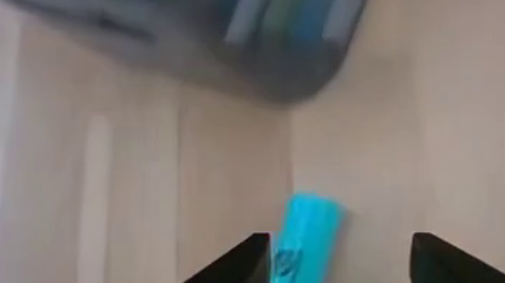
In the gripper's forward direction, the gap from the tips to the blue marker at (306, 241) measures three centimetres.
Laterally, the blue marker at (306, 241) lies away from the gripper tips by one centimetre left.
